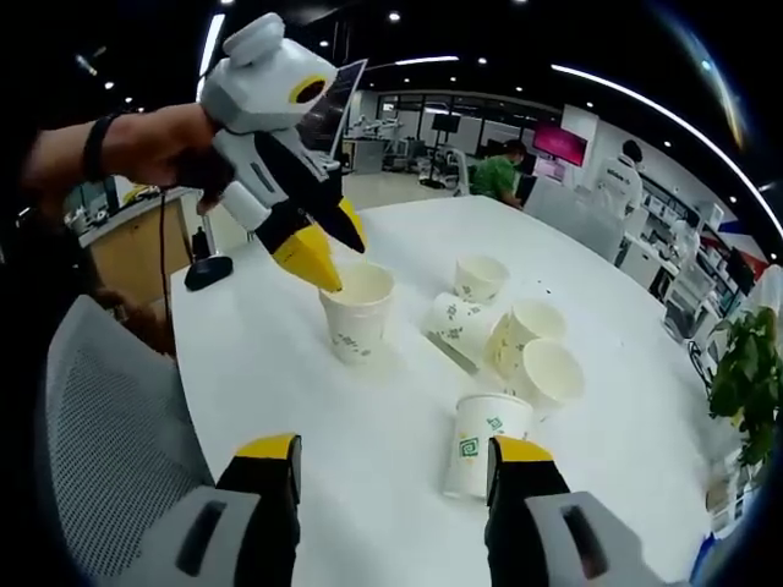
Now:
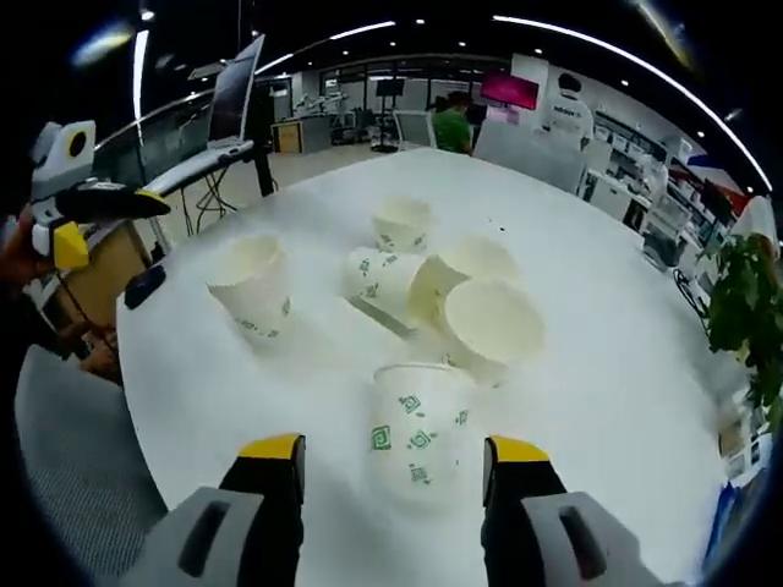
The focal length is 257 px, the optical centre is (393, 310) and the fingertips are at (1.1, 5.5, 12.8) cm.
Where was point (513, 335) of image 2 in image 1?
[565, 384]
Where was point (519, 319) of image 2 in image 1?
[569, 372]
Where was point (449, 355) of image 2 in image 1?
[515, 392]
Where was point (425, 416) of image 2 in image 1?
[504, 433]
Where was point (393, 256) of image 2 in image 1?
[476, 307]
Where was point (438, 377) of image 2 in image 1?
[514, 407]
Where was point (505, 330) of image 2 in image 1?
[560, 379]
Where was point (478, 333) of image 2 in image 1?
[543, 379]
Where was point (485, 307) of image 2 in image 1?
[548, 361]
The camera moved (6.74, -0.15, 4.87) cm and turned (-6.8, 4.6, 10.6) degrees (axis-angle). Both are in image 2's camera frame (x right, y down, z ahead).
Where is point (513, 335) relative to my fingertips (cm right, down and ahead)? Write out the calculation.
In image 1: (565, 384)
Lens distortion: too large to triangulate
Depth by eye ~ 15.1 cm
Right of the camera ~ 7.7 cm
Down from the camera ~ 1.6 cm
Offset = (right, down, depth) - fingertips = (7.7, 1.6, 15.1) - (1.1, 5.5, 12.8) = (6.6, -3.9, 2.3) cm
Between the fingers? no
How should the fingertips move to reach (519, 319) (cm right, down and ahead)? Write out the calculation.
In image 1: (569, 372)
Lens distortion: too large to triangulate
Depth by eye ~ 16.0 cm
Right of the camera ~ 8.6 cm
Down from the camera ~ 0.6 cm
Offset = (right, down, depth) - fingertips = (8.6, 0.6, 16.0) - (1.1, 5.5, 12.8) = (7.5, -4.9, 3.2) cm
Between the fingers? no
